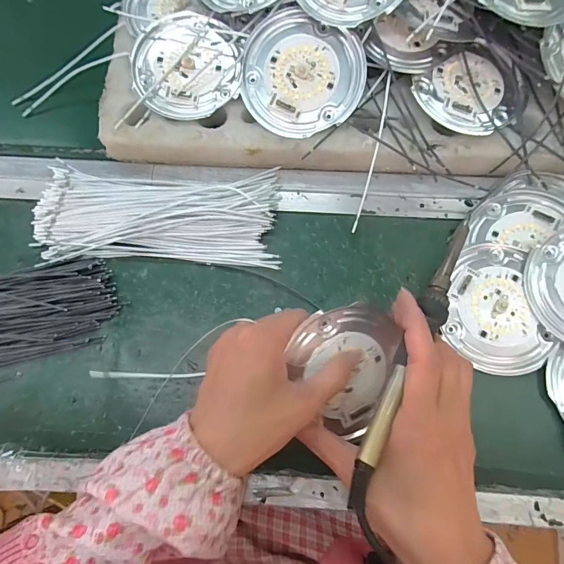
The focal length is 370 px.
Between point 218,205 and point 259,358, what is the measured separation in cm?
15.7

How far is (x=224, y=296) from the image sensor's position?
12.28 inches

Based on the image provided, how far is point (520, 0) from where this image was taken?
0.296 m

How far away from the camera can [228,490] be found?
205mm

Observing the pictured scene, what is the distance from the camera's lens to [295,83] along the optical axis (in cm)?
32.1

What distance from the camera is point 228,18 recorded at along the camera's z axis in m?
0.335

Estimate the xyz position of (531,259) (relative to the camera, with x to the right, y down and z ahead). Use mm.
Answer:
(205, -19, 311)

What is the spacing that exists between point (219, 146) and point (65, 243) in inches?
6.20

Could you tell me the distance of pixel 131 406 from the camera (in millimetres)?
283

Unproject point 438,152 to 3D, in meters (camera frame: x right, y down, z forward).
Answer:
(0.137, -0.114, 0.329)

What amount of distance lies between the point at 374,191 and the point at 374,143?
0.042 m

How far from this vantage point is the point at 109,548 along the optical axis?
19.4 cm

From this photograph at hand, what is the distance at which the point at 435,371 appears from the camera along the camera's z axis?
21.8cm

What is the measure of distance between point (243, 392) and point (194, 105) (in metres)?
0.256

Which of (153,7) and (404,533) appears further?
(153,7)

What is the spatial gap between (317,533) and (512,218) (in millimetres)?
342

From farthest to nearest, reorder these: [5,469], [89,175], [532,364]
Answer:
[89,175] → [532,364] → [5,469]

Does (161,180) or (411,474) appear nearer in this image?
(411,474)

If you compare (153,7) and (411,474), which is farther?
(153,7)

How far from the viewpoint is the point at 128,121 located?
1.065ft

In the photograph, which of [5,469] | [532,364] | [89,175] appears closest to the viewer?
[5,469]

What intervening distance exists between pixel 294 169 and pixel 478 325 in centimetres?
20.7

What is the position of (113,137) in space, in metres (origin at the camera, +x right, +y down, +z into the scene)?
(-0.149, -0.127, 0.324)
